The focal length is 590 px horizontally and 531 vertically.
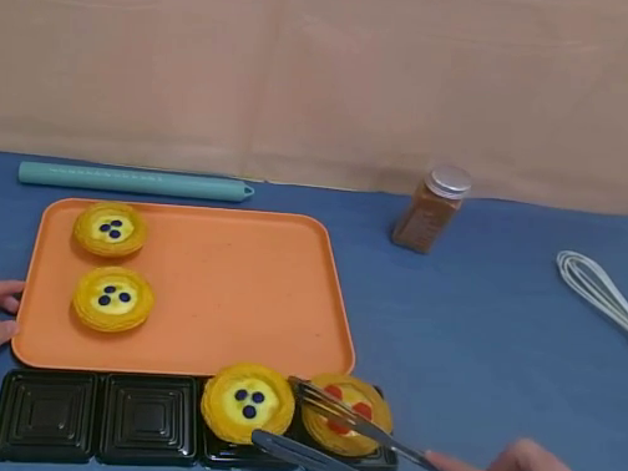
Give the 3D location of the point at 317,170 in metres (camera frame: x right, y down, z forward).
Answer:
(0.003, -0.086, 0.717)

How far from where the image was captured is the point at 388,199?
764 mm

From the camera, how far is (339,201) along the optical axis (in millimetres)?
739

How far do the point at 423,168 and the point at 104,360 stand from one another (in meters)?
0.442

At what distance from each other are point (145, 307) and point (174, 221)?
13.5cm

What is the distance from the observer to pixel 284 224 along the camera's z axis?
0.657 metres

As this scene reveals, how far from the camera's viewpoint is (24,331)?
0.484 m

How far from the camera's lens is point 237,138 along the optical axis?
2.181 ft

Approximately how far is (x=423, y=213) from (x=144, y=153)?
31.6 centimetres

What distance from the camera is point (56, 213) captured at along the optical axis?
0.570 m

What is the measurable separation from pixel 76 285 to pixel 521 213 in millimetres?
562

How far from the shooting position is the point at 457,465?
41.4 cm

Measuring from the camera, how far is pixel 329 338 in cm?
57.5

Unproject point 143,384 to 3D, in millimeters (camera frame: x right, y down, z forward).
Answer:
(-143, 141, 487)

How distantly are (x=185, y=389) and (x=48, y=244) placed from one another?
210 mm

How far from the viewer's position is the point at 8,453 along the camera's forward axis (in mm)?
420

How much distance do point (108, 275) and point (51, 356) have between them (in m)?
0.095

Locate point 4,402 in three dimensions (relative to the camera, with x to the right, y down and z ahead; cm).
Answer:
(-24.7, 15.2, 44.2)
